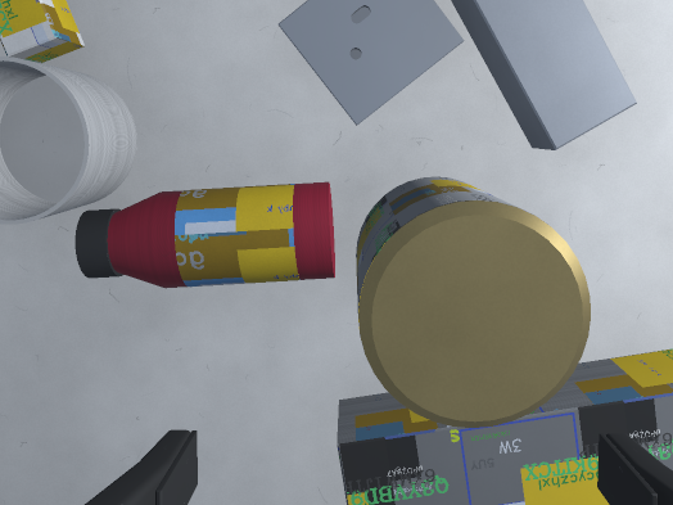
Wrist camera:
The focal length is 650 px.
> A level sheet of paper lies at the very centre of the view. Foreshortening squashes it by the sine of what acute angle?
roughly 79°
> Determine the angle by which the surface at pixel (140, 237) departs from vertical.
roughly 65°
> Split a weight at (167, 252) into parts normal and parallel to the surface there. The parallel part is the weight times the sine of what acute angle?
roughly 6°
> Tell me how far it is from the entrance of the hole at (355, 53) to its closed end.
roughly 0.6 centimetres
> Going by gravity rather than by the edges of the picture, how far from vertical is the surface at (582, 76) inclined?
roughly 90°
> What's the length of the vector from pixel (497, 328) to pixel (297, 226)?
roughly 9.9 centimetres
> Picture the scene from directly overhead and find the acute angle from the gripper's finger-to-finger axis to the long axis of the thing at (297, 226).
roughly 4°
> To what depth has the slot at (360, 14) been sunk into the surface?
roughly 0.4 centimetres
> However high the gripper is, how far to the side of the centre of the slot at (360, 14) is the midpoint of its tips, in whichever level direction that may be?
roughly 13.1 centimetres
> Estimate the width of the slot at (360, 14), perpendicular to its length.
roughly 0.5 centimetres
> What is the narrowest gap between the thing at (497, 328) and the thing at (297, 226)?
roughly 1.0 centimetres
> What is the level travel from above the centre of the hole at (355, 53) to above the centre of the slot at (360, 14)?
roughly 1.7 centimetres
